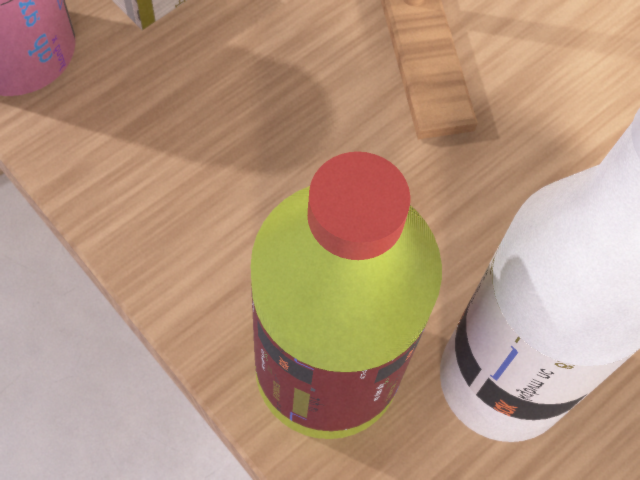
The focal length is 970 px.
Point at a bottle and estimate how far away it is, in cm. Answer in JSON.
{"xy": [341, 296], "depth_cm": 30.5}
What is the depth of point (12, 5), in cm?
42.9
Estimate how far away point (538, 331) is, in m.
0.32
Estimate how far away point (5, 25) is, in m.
0.44
